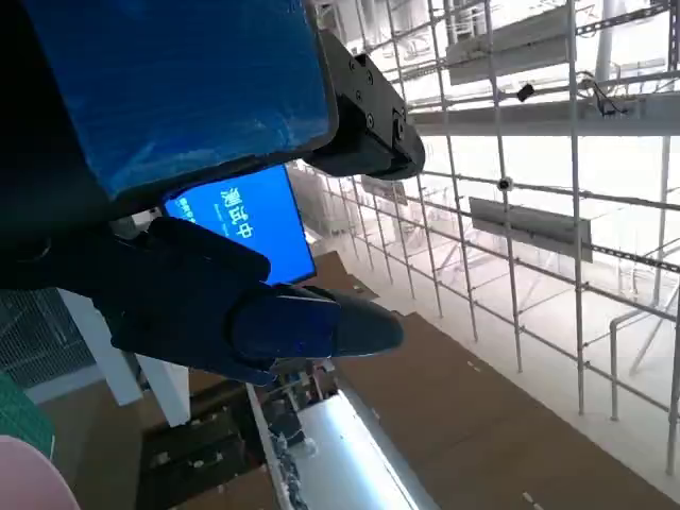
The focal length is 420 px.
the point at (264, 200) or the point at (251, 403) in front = point at (264, 200)
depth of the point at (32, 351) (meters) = 1.17
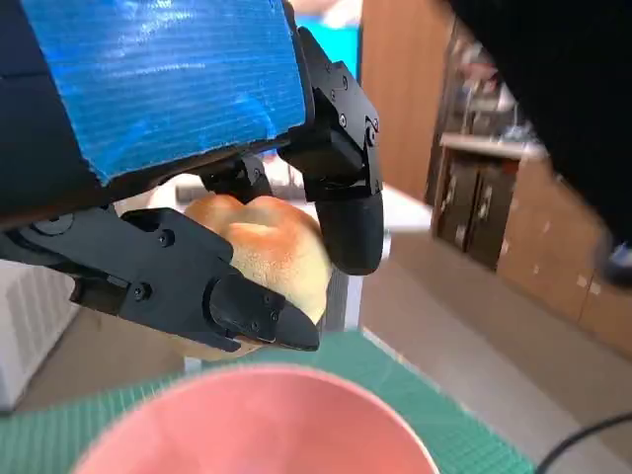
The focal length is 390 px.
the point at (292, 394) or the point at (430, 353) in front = point at (292, 394)
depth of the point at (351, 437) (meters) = 0.27
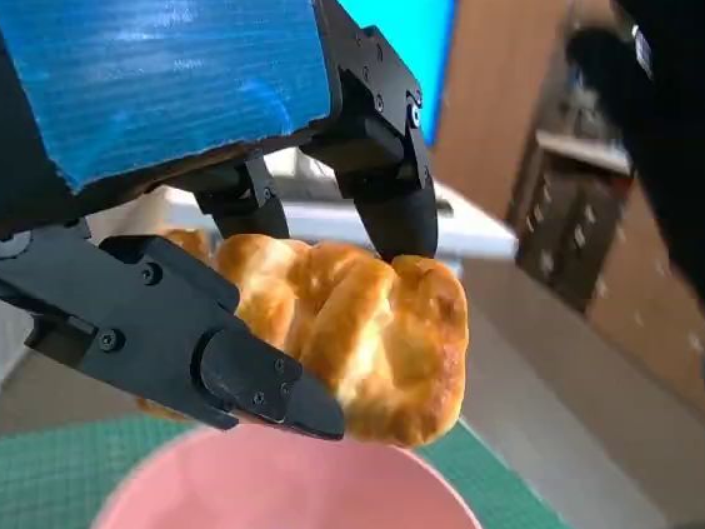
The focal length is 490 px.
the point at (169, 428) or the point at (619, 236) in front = point at (169, 428)
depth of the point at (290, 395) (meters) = 0.12
